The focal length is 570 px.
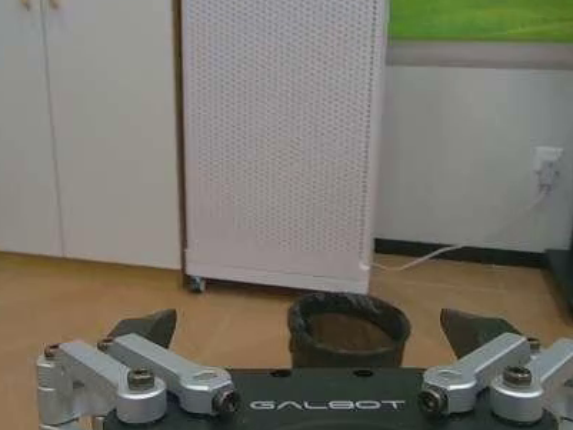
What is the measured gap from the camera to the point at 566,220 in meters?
1.95

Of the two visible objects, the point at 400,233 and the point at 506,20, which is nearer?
the point at 506,20

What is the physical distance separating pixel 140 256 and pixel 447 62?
1.19m

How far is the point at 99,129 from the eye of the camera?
5.421 feet

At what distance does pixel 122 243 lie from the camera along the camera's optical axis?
1.75 m

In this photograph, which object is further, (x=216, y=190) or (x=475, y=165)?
(x=475, y=165)

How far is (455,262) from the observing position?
205.7 cm

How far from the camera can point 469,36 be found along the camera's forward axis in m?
1.83

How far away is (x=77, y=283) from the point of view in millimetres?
1804

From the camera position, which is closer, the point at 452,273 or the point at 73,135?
the point at 73,135

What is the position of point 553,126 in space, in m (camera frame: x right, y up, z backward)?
(0.885, 0.295, -1.863)

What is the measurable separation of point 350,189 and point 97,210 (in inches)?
30.75

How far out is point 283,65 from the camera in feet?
4.92

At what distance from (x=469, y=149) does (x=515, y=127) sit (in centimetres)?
16.2

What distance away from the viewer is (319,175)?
1.57 m

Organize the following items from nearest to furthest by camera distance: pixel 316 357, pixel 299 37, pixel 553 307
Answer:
pixel 316 357 → pixel 299 37 → pixel 553 307

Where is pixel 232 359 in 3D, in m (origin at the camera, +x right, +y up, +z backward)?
(-0.137, -0.359, -1.424)

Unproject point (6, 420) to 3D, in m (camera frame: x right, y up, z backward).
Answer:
(-0.588, -0.431, -1.188)

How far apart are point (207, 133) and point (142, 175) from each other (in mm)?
243

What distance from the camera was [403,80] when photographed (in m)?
1.92

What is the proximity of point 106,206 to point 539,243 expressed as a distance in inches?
57.81

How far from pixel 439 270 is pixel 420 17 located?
33.99 inches

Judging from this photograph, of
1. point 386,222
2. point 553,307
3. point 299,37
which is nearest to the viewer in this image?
point 299,37
